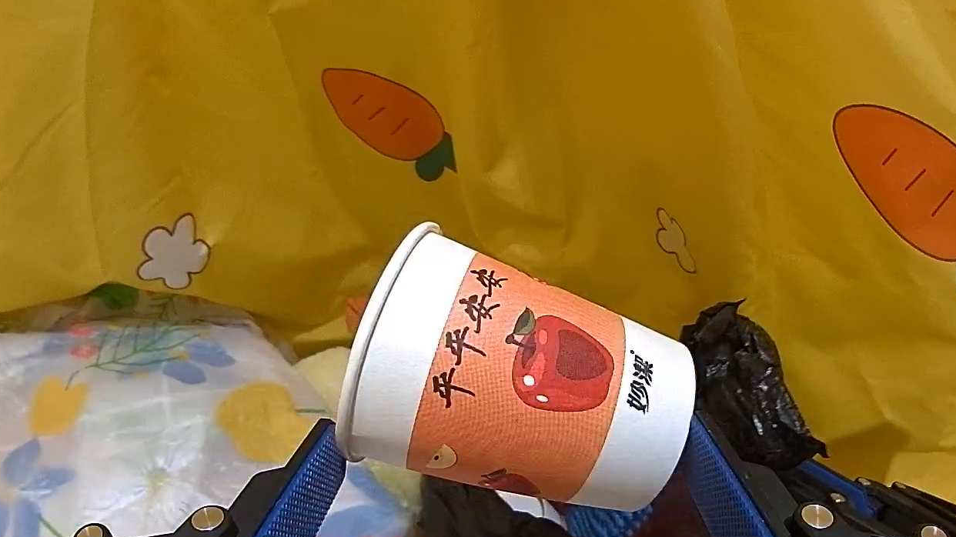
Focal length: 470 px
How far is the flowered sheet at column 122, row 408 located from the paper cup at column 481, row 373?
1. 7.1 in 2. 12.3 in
2
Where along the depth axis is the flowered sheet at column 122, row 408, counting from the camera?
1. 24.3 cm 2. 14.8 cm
1
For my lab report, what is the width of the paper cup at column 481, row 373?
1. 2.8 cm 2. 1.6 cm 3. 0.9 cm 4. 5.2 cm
4
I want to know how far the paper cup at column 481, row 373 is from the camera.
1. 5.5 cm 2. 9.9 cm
2
